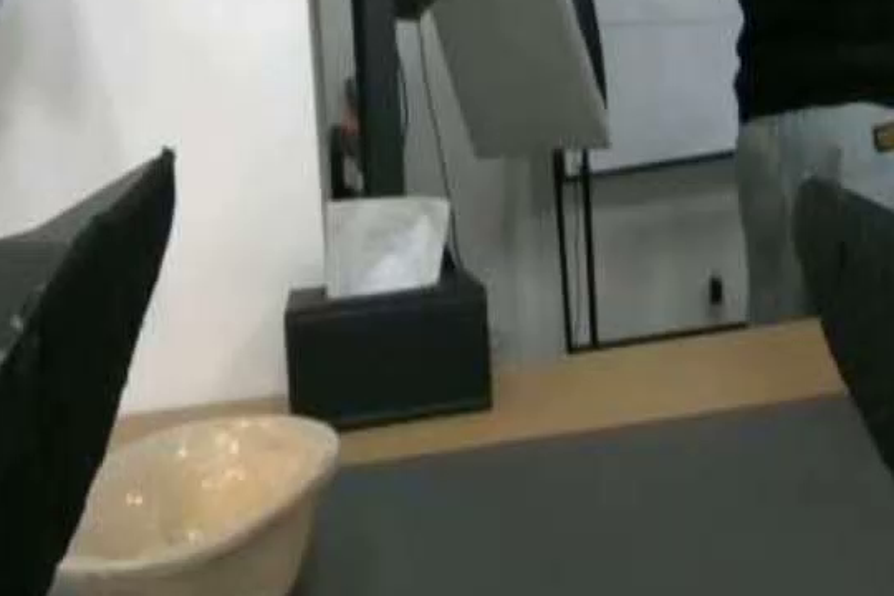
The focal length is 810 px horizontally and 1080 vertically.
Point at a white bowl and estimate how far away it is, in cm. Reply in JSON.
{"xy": [186, 571], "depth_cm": 40.8}
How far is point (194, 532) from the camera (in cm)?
53.0
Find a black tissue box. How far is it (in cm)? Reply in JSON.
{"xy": [396, 356], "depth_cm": 78.6}
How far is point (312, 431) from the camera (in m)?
0.564
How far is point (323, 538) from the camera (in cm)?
57.4
